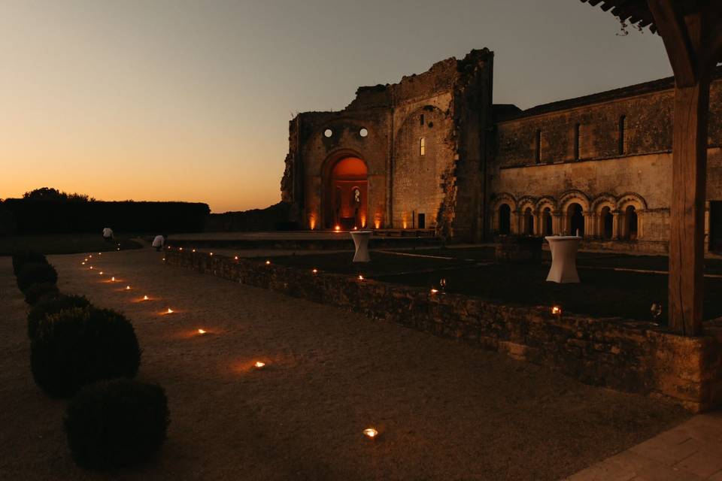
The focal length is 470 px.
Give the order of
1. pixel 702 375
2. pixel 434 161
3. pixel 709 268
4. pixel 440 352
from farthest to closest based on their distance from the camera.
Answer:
pixel 434 161 → pixel 709 268 → pixel 440 352 → pixel 702 375

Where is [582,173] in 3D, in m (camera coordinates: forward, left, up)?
(23.12, -10.82, 3.29)

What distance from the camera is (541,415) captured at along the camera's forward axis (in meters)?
4.29

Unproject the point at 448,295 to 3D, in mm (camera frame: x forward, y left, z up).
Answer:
(7023, -1300, -820)

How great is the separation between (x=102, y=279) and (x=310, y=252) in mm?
8361

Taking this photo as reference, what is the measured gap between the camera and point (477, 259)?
15555mm

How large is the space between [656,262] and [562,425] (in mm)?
13006

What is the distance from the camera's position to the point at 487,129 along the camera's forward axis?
90.1ft

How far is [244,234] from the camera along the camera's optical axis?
106 feet

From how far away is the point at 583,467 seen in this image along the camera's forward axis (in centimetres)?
339

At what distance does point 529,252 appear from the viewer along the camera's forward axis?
13938mm

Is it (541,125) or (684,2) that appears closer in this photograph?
(684,2)

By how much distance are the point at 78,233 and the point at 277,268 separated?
104 ft

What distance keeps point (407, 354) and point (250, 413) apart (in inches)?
99.4

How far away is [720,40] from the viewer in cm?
426

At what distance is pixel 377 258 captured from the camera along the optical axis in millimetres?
16156

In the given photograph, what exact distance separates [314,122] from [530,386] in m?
35.0

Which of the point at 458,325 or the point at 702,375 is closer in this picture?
the point at 702,375

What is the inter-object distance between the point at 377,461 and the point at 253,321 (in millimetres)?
5185

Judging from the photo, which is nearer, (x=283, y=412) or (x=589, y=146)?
(x=283, y=412)

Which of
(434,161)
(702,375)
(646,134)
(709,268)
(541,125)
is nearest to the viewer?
(702,375)

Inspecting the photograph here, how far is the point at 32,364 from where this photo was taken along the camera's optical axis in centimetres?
468

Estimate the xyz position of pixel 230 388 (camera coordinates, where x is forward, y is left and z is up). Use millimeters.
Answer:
(5020, 1384, -1567)
